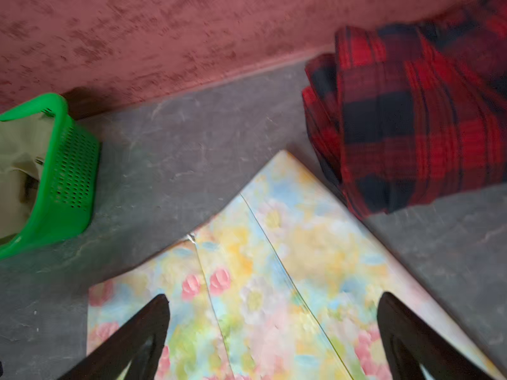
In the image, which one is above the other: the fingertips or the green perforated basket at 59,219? In the image, the green perforated basket at 59,219 is above the fingertips.
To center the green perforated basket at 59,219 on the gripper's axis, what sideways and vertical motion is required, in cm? The gripper should go 32.9 centimeters left and 11.0 centimeters down.
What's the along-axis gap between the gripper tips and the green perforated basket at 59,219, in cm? That'd be 21.9 centimeters.
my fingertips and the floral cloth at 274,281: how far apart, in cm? 18.0 centimeters.
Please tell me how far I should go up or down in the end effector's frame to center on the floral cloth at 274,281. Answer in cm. The gripper's vertical error to the floral cloth at 274,281, expressed in its own frame, is 13.1 centimeters down.
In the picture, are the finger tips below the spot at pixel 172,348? No.
